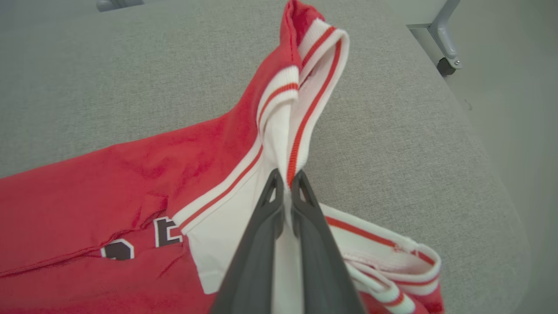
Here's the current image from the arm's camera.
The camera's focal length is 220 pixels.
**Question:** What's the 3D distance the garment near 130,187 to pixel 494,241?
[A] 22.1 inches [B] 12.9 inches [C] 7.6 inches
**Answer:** [B] 12.9 inches

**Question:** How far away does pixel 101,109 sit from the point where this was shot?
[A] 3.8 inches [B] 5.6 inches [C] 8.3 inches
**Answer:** [C] 8.3 inches

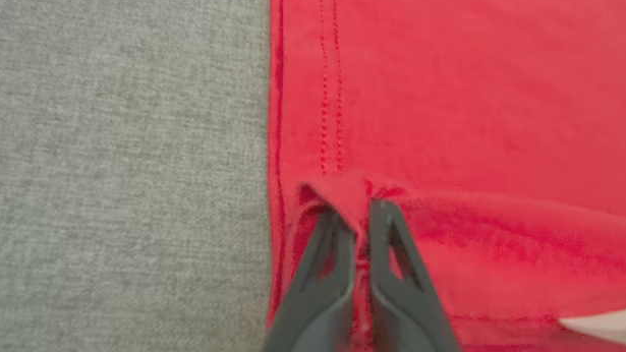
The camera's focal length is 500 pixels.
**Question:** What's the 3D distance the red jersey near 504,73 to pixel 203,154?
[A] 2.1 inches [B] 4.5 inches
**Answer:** [B] 4.5 inches

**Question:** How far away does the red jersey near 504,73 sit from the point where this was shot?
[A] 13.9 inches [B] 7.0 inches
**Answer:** [B] 7.0 inches

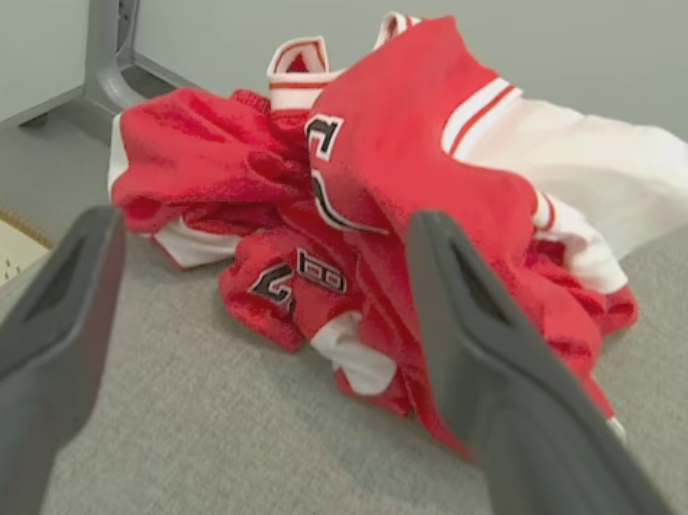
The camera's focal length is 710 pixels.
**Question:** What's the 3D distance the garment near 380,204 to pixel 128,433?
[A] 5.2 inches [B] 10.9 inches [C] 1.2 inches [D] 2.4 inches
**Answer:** [A] 5.2 inches

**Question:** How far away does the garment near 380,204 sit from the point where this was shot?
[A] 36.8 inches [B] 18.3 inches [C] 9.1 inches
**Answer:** [C] 9.1 inches

